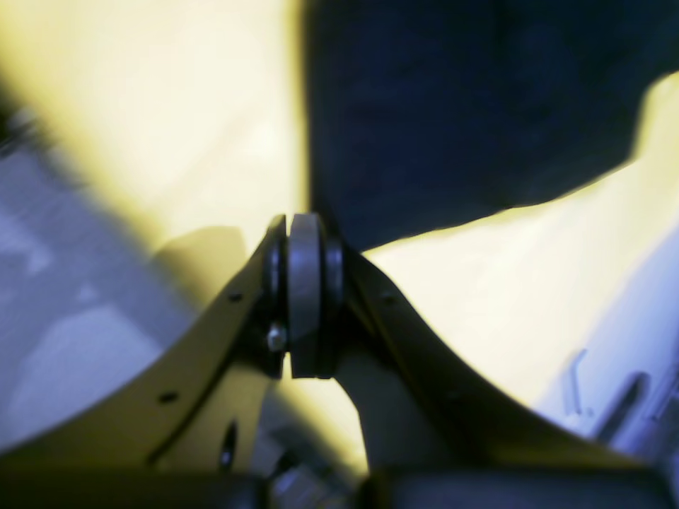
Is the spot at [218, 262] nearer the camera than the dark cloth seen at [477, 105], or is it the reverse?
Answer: The nearer one is the spot at [218, 262].
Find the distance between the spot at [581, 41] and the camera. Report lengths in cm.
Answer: I'd say 27.2 cm.
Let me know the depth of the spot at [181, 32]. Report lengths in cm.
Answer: I'd estimate 13.8 cm.
